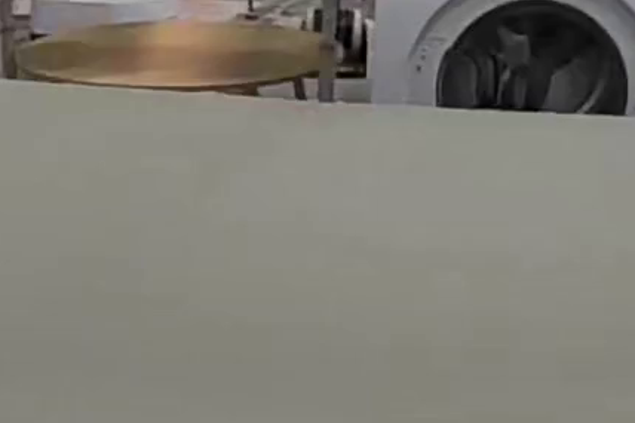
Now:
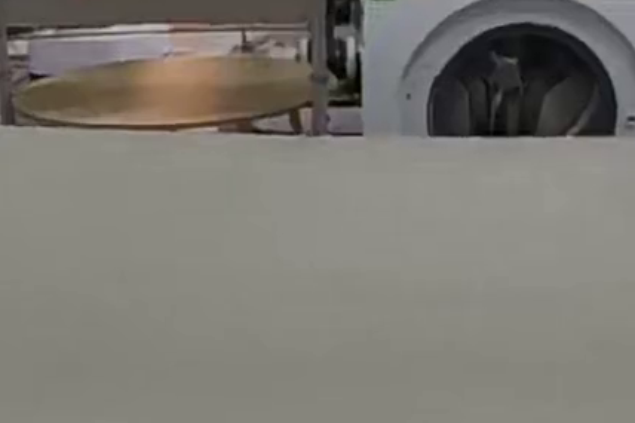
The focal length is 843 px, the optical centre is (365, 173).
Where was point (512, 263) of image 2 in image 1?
[528, 238]
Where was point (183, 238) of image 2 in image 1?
[191, 199]
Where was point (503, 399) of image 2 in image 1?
[522, 377]
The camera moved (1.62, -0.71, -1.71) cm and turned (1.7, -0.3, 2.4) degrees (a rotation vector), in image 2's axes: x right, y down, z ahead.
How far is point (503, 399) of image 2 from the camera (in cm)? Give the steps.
Same point in image 1: (522, 377)
Lens distortion: too large to triangulate
Depth ≈ 47.6 cm
